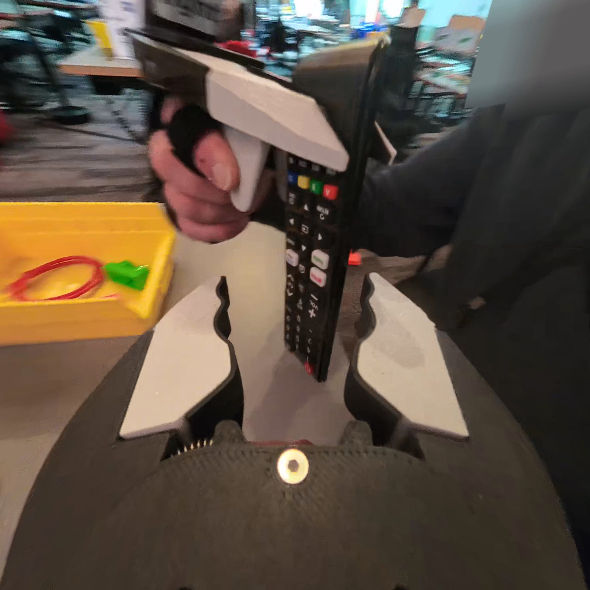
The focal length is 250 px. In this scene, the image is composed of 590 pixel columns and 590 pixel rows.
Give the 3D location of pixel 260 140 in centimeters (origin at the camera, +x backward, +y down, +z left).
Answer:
(-10.5, -6.5, 1.5)

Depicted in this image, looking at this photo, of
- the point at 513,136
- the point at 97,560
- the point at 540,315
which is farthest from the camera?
the point at 513,136

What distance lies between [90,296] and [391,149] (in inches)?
19.40

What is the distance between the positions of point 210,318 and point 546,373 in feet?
0.959

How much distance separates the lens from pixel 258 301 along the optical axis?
435mm

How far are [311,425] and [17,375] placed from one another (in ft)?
1.280

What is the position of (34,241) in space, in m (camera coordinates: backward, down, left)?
(-0.436, -0.094, 0.458)

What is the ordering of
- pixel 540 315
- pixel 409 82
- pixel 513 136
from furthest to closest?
1. pixel 409 82
2. pixel 513 136
3. pixel 540 315

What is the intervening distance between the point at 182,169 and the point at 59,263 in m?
0.458

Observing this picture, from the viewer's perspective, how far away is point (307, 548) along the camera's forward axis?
39 mm

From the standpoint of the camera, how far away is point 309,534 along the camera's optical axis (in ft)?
0.134

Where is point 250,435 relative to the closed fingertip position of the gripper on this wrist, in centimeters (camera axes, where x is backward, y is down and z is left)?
(-15.9, 18.1, 5.4)

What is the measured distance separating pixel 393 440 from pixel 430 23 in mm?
4885

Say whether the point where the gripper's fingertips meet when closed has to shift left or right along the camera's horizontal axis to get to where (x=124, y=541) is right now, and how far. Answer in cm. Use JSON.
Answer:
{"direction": "left", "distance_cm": 2.8}

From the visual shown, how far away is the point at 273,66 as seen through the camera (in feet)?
13.049

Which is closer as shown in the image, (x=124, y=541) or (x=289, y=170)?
(x=124, y=541)

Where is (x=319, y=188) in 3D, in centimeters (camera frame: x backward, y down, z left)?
(-10.2, -4.4, -1.0)

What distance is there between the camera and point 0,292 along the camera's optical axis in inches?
15.85

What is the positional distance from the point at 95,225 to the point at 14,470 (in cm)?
35.5

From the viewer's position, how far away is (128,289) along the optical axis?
16.83 inches

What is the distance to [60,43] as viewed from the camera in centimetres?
373.7

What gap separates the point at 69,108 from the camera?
2.674 metres

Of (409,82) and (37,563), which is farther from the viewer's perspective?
(409,82)

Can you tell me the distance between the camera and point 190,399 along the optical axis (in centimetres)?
6.5

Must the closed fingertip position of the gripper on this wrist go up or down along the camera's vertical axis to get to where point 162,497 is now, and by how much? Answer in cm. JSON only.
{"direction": "down", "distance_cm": 4.7}

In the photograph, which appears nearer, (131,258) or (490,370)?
(490,370)

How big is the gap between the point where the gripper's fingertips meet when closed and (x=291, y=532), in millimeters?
113
